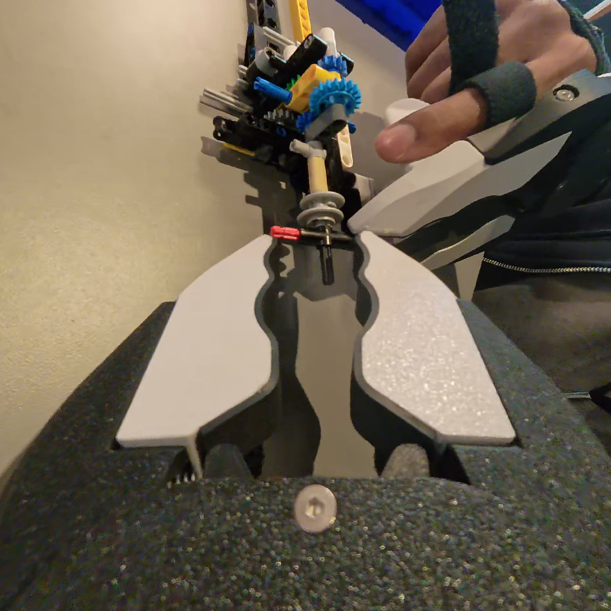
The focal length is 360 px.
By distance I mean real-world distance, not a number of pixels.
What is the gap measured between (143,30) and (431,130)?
137 millimetres

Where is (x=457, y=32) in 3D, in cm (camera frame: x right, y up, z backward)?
(6.0, 10.8, -12.6)

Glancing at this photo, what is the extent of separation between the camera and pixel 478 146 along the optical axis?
125 millimetres

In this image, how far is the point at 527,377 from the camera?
73 millimetres

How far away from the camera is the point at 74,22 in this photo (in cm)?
13.5

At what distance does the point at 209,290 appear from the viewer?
0.099 meters

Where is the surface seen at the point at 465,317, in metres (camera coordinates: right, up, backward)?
(0.040, -0.002, -0.087)

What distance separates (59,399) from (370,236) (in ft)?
0.352

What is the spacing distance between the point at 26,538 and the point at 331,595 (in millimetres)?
43

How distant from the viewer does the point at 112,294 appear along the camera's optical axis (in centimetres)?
12.6

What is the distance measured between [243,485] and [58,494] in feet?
0.096

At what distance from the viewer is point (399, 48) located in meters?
0.307

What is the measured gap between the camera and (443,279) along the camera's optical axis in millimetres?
257

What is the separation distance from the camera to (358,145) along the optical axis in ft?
0.762

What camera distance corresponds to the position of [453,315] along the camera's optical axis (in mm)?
88

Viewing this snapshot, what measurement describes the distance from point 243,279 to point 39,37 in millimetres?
126

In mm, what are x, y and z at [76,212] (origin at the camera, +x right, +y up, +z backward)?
(-78, 33, -123)

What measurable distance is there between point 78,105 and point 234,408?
133mm
